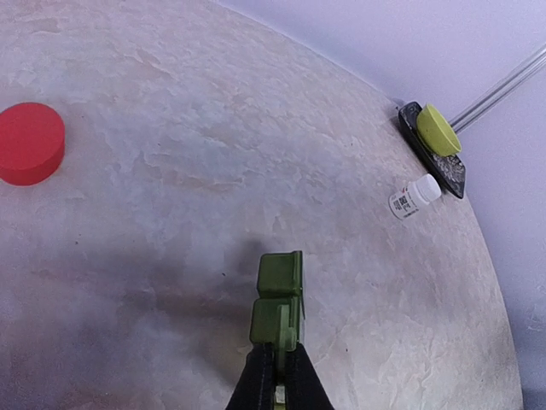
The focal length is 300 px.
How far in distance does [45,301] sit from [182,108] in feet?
0.578

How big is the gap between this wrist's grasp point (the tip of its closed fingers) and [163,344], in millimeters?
79

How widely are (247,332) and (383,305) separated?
14.0 centimetres

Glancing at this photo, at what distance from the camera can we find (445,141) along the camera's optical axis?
1.535ft

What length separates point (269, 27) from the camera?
415mm

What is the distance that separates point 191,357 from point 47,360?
78 millimetres

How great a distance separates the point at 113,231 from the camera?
0.509ft

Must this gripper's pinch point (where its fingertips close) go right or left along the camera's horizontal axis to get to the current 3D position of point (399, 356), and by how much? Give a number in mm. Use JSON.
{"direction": "right", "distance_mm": 111}

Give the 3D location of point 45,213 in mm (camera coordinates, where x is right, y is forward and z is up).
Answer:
(-127, 134, -5)

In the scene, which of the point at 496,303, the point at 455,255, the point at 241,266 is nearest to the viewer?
the point at 241,266

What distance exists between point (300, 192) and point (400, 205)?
141mm

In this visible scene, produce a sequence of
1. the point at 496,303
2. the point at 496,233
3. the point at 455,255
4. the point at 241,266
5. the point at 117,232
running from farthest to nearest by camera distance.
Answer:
1. the point at 496,233
2. the point at 496,303
3. the point at 455,255
4. the point at 241,266
5. the point at 117,232

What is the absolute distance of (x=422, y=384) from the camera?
0.228 metres

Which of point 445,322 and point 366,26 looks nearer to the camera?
point 445,322

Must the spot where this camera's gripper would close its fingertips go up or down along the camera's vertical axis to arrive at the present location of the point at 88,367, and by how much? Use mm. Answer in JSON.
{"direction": "down", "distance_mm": 28}

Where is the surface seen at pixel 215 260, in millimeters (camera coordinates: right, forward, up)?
(-37, 184, -34)

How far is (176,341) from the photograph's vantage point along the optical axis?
0.145 metres

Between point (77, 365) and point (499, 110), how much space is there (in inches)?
35.00

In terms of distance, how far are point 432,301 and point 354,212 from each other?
145 mm

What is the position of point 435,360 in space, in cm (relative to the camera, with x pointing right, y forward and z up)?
(17.0, 25.7, -16.2)

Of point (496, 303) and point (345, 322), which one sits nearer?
point (345, 322)

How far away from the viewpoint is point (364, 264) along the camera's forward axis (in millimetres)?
263

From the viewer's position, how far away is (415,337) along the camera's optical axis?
254 mm

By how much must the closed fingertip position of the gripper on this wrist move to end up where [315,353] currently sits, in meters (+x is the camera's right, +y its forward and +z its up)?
(0.027, 0.094, -0.050)

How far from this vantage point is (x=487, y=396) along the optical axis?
0.935ft

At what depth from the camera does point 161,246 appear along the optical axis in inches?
6.62

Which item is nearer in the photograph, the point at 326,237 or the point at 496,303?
the point at 326,237
